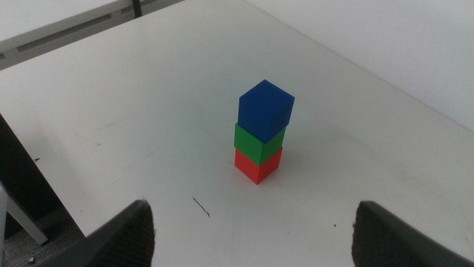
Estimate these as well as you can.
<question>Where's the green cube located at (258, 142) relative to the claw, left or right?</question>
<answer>right</answer>
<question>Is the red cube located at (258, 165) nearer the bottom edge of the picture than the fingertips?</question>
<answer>no</answer>
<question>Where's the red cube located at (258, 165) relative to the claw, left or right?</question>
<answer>right</answer>
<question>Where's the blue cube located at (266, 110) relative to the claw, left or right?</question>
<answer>right</answer>
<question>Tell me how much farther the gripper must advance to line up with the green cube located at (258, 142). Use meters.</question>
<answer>0.306</answer>
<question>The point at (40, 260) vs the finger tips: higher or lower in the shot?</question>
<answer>lower</answer>
